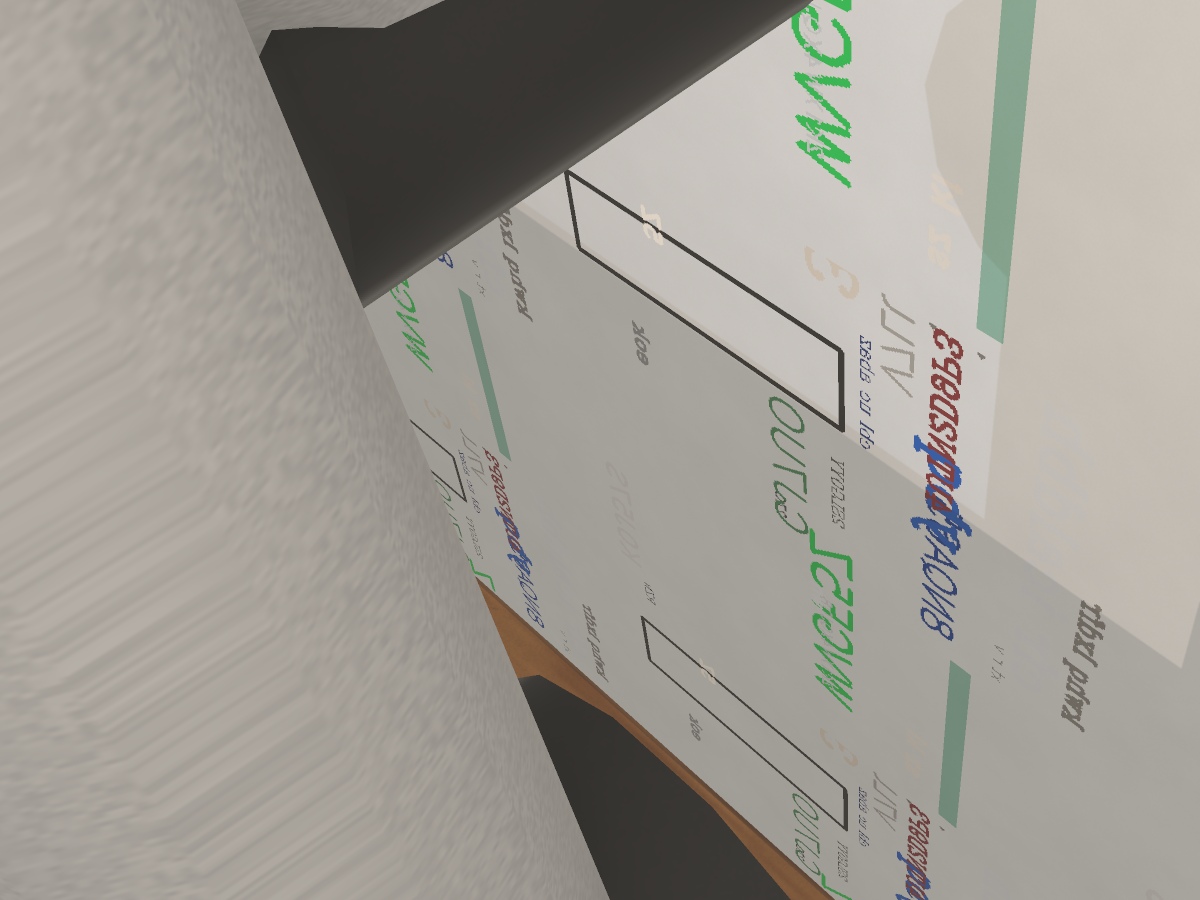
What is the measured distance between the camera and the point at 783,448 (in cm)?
71.8

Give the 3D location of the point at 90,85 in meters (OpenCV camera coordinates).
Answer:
(-0.033, -0.024, 0.110)

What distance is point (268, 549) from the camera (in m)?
0.133

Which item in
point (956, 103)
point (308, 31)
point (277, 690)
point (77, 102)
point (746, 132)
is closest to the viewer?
point (77, 102)

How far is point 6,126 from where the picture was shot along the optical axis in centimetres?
10.5

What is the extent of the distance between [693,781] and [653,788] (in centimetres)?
27.0

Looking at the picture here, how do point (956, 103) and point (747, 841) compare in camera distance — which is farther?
point (956, 103)

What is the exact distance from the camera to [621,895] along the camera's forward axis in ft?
0.692

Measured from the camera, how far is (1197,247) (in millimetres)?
459

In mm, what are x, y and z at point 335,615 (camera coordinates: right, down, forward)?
(-23, 14, 142)

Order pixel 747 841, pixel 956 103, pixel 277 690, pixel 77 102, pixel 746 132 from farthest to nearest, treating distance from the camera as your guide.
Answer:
pixel 746 132 > pixel 956 103 > pixel 747 841 > pixel 277 690 > pixel 77 102

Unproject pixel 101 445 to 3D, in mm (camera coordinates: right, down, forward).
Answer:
(-35, 0, 118)

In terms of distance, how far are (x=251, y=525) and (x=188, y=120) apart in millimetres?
32

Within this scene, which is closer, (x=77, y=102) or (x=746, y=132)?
(x=77, y=102)

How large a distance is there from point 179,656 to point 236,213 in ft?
0.115

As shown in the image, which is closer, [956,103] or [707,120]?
[956,103]

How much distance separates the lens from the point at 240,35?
0.128 metres

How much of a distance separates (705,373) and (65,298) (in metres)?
0.627

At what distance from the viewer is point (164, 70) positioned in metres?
0.115

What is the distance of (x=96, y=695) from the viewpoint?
0.128 metres

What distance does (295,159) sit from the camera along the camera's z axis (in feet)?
0.446

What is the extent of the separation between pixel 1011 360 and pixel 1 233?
0.481m

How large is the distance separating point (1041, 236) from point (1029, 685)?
0.235 metres
